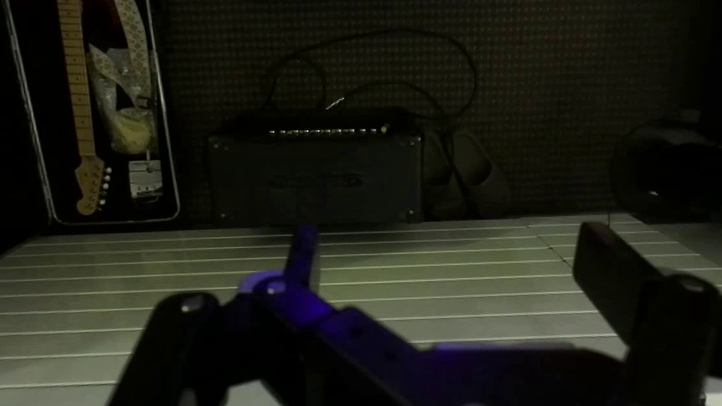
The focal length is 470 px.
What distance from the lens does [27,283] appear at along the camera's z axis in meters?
1.05

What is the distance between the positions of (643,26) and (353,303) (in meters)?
1.15

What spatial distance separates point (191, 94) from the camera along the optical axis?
4.496 feet

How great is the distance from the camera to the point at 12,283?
1045mm

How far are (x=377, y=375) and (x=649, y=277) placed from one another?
88 mm

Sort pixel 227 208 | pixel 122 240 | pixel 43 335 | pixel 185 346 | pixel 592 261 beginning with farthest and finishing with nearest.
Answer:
pixel 122 240 → pixel 227 208 → pixel 43 335 → pixel 592 261 → pixel 185 346

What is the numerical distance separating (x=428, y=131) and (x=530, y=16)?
42.5cm

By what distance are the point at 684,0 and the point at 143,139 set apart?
5.132 ft

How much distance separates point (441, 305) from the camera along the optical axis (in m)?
0.89

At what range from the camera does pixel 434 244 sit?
1185mm

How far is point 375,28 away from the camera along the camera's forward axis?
1.33 metres

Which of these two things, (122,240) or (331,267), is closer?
(331,267)

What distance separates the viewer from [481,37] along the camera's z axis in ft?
4.40

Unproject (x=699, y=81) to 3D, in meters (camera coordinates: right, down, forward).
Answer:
(0.985, -0.353, 1.380)

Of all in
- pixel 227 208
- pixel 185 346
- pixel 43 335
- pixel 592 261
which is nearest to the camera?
pixel 185 346

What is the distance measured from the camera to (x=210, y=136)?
1036mm

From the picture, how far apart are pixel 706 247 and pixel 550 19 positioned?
0.71 metres

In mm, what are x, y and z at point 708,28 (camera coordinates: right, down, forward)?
(983, -495, 1337)

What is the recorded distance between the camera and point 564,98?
1390 millimetres

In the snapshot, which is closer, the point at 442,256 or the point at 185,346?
the point at 185,346

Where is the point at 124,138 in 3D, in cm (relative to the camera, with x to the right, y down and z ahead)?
(-66.8, -18.3, 133.8)

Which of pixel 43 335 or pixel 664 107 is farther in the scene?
pixel 664 107

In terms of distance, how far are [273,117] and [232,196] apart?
29.6cm
